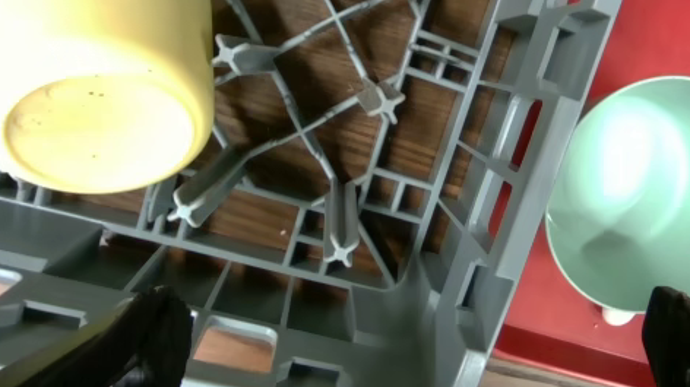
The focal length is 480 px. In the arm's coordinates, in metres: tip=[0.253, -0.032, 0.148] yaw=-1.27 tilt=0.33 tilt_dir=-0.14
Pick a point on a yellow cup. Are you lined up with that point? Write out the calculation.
Yellow cup: pixel (86, 34)
Going straight down, the gripper lands at: (372, 166)
Error right in the picture ≈ -0.075 m
Error up in the picture ≈ 0.057 m
Picture right, in the arm's axes = (cos(yaw), sin(yaw)) = (cos(-1.27), sin(-1.27)) = (0.296, -0.955)
Picture up, in the arm's axes = (-sin(yaw), cos(yaw)) = (0.955, 0.296)
Move = error right × picture right + error up × picture up = -0.075 × (0.296, -0.955) + 0.057 × (0.955, 0.296) = (0.032, 0.088) m
Target = tip + move = (0.253, -0.032) + (0.032, 0.088) = (0.285, 0.056) m
Length of the move = √(0.032² + 0.088²) = 0.094 m
Lined up (within 0.02 m)? 0.094 ≥ 0.02, so no
